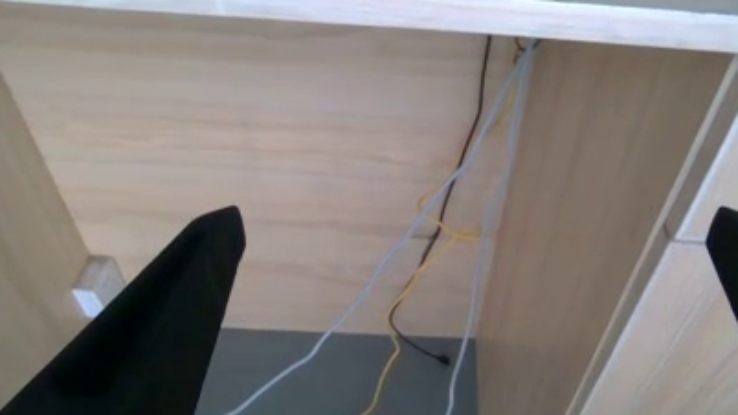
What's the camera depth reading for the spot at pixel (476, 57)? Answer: About 851 mm.
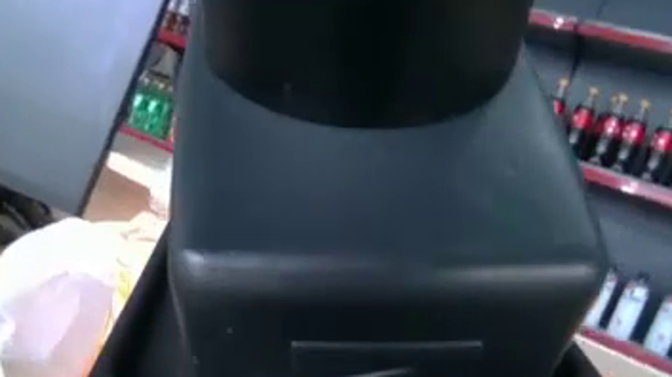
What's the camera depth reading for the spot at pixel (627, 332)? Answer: About 1875 mm.
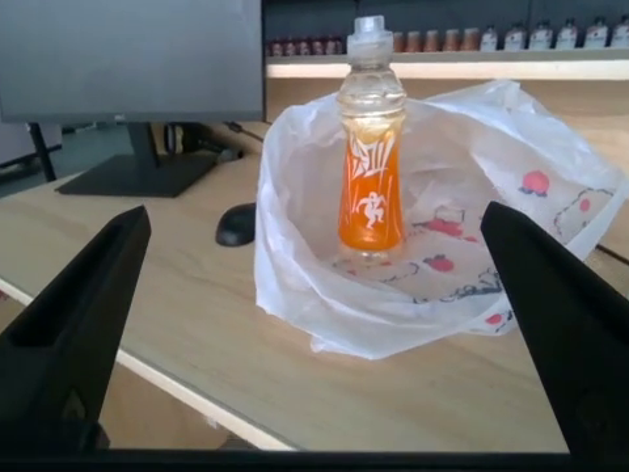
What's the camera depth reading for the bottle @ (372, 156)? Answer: About 417 mm.
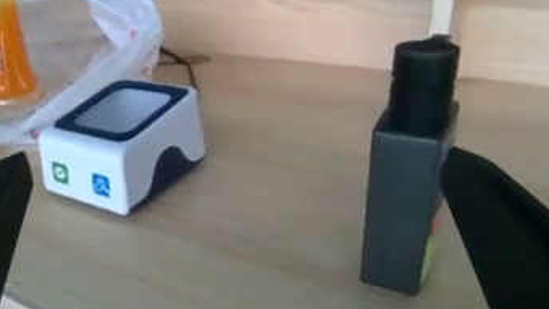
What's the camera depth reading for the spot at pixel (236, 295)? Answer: About 334 mm.
